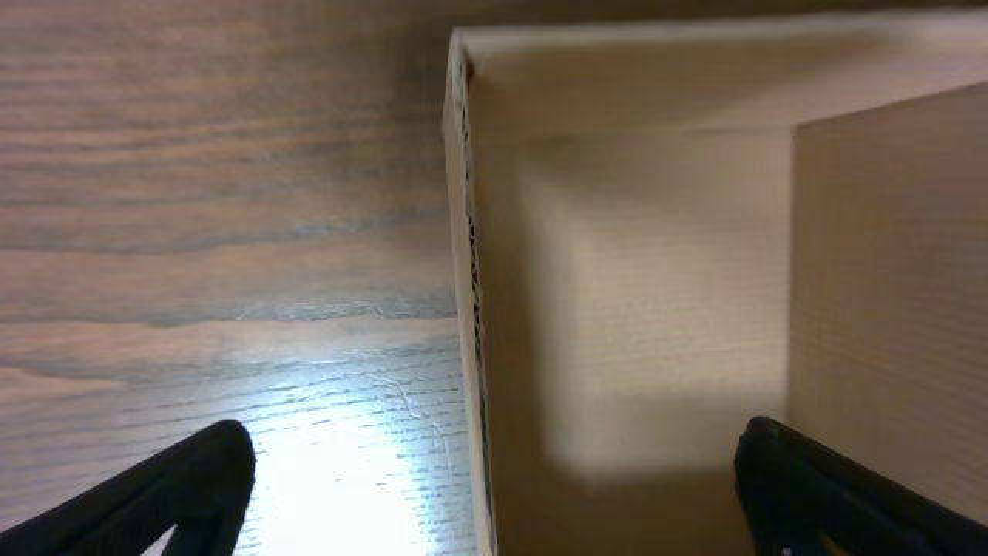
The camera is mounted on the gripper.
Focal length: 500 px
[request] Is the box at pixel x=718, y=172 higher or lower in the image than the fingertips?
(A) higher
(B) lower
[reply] (A)
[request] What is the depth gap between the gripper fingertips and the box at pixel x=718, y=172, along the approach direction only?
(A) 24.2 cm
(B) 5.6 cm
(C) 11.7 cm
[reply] (C)
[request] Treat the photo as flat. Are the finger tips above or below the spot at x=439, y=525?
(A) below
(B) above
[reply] (B)
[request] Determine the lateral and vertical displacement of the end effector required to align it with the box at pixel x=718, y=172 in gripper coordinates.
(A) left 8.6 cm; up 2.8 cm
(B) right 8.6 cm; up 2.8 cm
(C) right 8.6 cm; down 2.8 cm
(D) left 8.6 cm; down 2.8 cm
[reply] (B)
